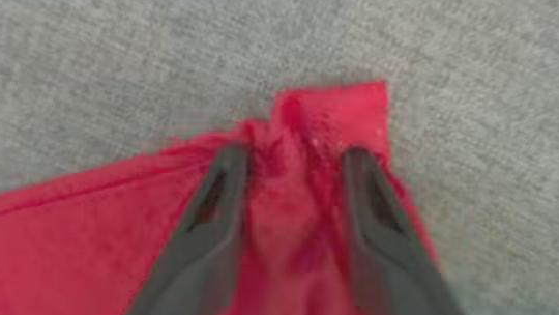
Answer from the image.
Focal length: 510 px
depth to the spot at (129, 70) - 0.12 metres
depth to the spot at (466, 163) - 0.12 metres
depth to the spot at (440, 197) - 0.12 metres
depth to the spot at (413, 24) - 0.11 metres
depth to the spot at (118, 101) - 0.12 metres
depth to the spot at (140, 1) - 0.12 metres
